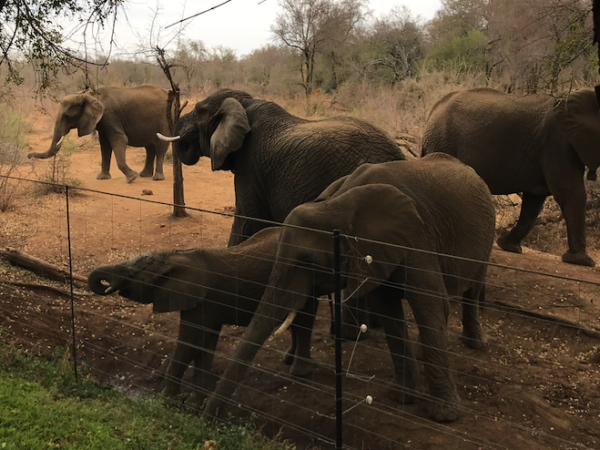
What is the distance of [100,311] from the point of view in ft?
26.2

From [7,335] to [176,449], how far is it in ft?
10.5

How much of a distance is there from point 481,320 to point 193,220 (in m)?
6.15

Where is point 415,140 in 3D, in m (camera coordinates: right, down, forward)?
(2.53, -1.87, 15.14)

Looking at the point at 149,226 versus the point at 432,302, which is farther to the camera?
the point at 149,226

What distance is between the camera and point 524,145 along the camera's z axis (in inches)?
390

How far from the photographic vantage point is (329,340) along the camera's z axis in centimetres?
745

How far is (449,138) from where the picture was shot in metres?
10.3

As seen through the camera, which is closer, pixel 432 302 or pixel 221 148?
pixel 432 302

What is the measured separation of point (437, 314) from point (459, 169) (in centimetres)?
162

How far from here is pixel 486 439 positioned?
17.9ft

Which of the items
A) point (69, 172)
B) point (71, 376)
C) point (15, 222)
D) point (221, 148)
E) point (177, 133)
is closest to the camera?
point (71, 376)

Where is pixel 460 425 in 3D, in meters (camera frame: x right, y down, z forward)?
(1.28, 1.61, 5.66)

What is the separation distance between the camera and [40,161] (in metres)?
18.3

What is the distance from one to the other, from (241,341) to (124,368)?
214cm

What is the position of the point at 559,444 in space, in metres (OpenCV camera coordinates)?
(2.00, 1.70, 5.55)

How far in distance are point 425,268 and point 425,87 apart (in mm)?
15908

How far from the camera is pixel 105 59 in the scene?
5005 millimetres

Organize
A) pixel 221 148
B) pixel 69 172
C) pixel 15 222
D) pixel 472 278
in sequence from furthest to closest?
1. pixel 69 172
2. pixel 15 222
3. pixel 221 148
4. pixel 472 278

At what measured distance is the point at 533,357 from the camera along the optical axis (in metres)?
7.21

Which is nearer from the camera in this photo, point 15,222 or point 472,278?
point 472,278

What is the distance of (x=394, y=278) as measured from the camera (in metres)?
5.89

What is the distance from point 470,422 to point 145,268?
299cm
